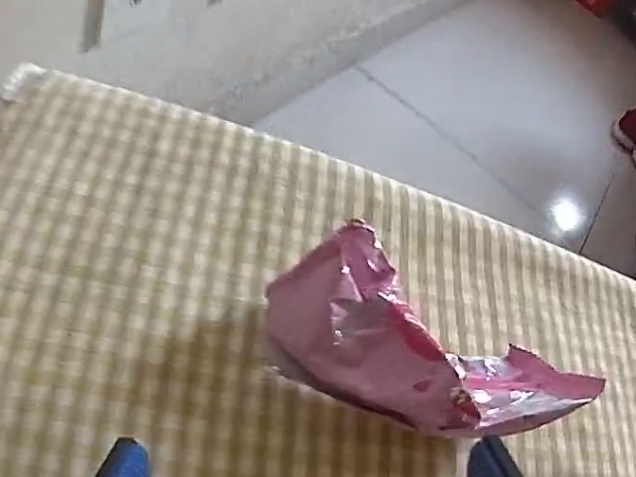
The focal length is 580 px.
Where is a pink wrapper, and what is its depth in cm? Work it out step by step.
Position in the image: (344, 329)
Edges: (284, 272), (526, 429)
Size in the image = √((526 − 284)² + (429 − 272)²) = 288 px
Physical size ≈ 11.2 cm
Distance from the camera = focal length × physical size ÷ size in the image = 580 × 11.2 ÷ 288 = 22.6 cm
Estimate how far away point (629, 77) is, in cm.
168.5
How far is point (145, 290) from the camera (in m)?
0.23
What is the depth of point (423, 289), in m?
0.28
